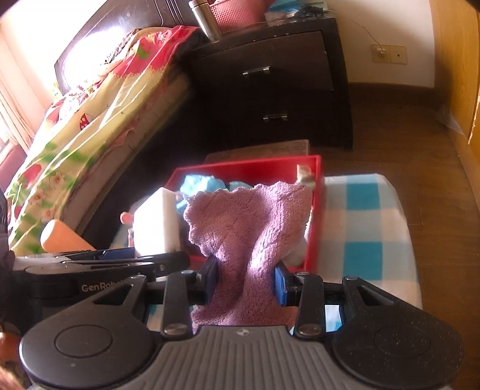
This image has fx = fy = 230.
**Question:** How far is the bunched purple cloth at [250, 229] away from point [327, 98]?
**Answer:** 66.9 cm

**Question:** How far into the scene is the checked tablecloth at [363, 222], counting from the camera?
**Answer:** 30.0 cm

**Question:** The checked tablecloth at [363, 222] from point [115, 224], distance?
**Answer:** 57.2 cm

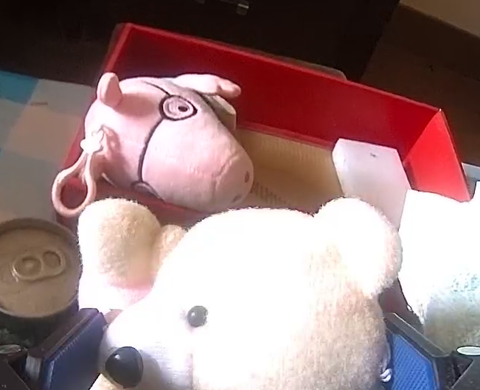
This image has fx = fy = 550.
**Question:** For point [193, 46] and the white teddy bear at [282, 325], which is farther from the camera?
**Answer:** point [193, 46]

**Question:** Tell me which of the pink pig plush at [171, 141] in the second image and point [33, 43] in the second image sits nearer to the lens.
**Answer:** the pink pig plush at [171, 141] in the second image

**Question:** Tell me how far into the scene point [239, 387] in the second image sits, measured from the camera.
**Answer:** 11.6 cm

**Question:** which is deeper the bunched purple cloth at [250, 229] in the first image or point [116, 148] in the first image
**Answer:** point [116, 148] in the first image

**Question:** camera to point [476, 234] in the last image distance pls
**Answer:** 17.6 cm

